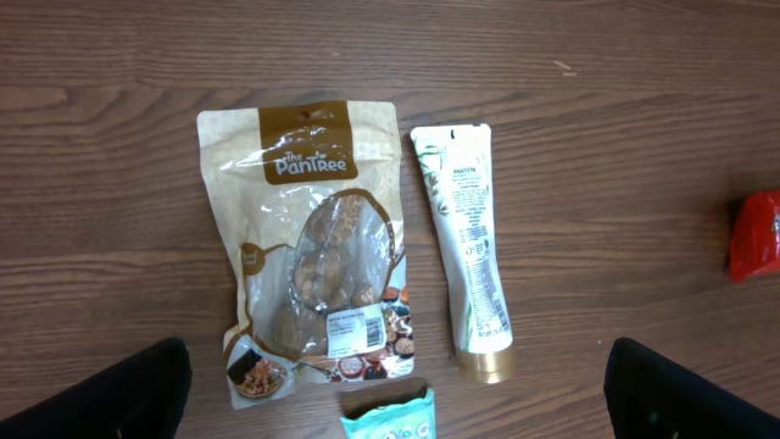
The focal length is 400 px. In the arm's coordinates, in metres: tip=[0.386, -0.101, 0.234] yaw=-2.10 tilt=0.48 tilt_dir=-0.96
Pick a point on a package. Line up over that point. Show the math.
Package: pixel (301, 162)
Spot straight below the gripper: (331, 256)
Gap right in the image ≈ -0.023 m
Gap up in the image ≈ 0.071 m
Image right, in the arm's axes = (cos(yaw), sin(yaw)) = (cos(-2.10), sin(-2.10)) = (-0.505, -0.863)
Image up, in the arm's axes = (-sin(yaw), cos(yaw)) = (0.863, -0.505)
Move = gap right × image right + gap up × image up = -0.023 × (-0.505, -0.863) + 0.071 × (0.863, -0.505) = (0.073, -0.016) m
Target = tip + move = (0.386, -0.101) + (0.073, -0.016) = (0.459, -0.117) m
Length of the move = √(0.073² + (-0.016)²) = 0.075 m
Already lined up (within 0.02 m)? 0.075 ≥ 0.02, so no
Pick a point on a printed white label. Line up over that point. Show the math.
Printed white label: pixel (356, 324)
Spot straight below the gripper: (331, 256)
Gap right in the image ≈ 0.020 m
Gap up in the image ≈ -0.054 m
Image right, in the arm's axes = (cos(yaw), sin(yaw)) = (cos(-2.10), sin(-2.10)) = (-0.505, -0.863)
Image up, in the arm's axes = (-sin(yaw), cos(yaw)) = (0.863, -0.505)
Move = gap right × image right + gap up × image up = 0.020 × (-0.505, -0.863) + (-0.054) × (0.863, -0.505) = (-0.057, 0.010) m
Target = tip + move = (0.386, -0.101) + (-0.057, 0.010) = (0.329, -0.091) m
Length of the move = √((-0.057)² + 0.010²) = 0.058 m
Already lined up (within 0.02 m)? 0.058 ≥ 0.02, so no
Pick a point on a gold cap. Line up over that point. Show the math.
Gold cap: pixel (485, 367)
Spot straight below the gripper: (331, 256)
Gap right in the image ≈ 0.119 m
Gap up in the image ≈ -0.086 m
Image right, in the arm's axes = (cos(yaw), sin(yaw)) = (cos(-2.10), sin(-2.10)) = (-0.505, -0.863)
Image up, in the arm's axes = (-sin(yaw), cos(yaw)) = (0.863, -0.505)
Move = gap right × image right + gap up × image up = 0.119 × (-0.505, -0.863) + (-0.086) × (0.863, -0.505) = (-0.134, -0.059) m
Target = tip + move = (0.386, -0.101) + (-0.134, -0.059) = (0.252, -0.160) m
Length of the move = √((-0.134)² + (-0.059)²) = 0.146 m
Already lined up (within 0.02 m)? 0.146 ≥ 0.02, so no
